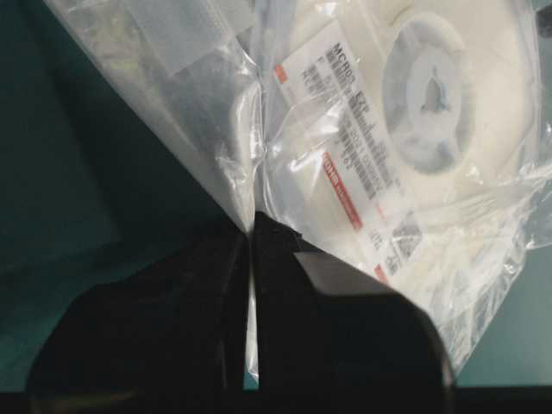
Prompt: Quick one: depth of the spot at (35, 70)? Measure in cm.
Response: About 11.4 cm.

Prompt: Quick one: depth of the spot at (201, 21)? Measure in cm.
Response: About 15.8 cm.

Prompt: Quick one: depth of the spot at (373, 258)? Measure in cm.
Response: About 18.9 cm.

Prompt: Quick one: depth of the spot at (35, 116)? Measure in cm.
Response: About 11.5 cm.

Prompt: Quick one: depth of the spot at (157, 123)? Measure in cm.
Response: About 15.4 cm.

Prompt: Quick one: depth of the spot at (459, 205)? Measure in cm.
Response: About 21.6 cm.

